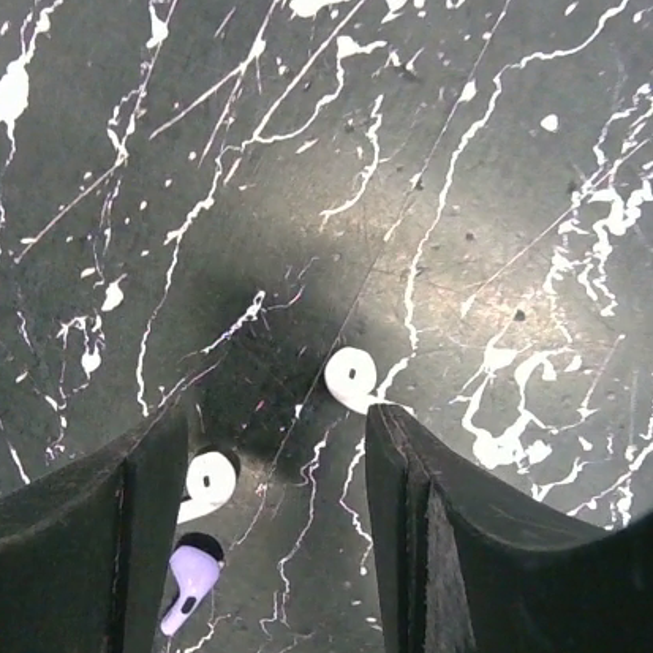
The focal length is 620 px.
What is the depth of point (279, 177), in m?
0.194
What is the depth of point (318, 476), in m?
0.205
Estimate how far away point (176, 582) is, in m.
0.207
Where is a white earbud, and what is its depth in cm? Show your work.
Location: (211, 479)
Opposite edges: (203, 516), (218, 451)
Size in the image = √((218 − 203)² + (516 − 451)²) = 67 px
Actual size ≈ 2.2 cm
Depth = focal length × actual size ÷ size in the image = 620 × 2.2 ÷ 67 = 20.4 cm
